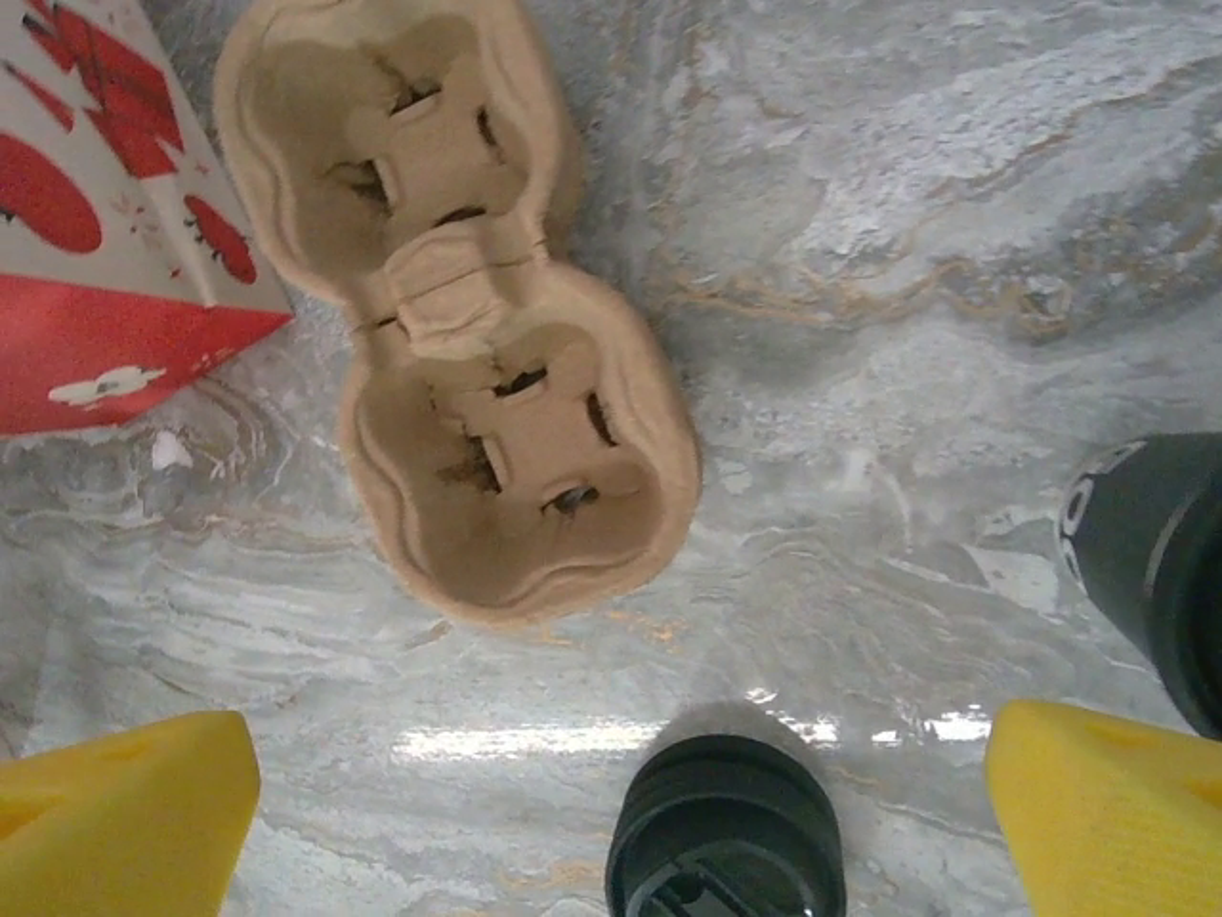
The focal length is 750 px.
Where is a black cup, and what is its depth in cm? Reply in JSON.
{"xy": [1138, 530], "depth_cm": 18.8}
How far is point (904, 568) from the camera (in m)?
0.28
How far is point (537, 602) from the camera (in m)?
0.23
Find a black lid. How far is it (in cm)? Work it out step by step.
Pixel: (728, 831)
Endpoints: (617, 826), (837, 826)
Apparent span = 837 − 617 = 220 px
Physical span ≈ 8.3 cm
Depth = focal length × physical span ÷ apparent span = 750 × 8.3 ÷ 220 = 28.3 cm
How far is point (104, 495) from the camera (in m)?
0.35
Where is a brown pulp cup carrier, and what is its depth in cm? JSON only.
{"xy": [401, 142], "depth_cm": 27.2}
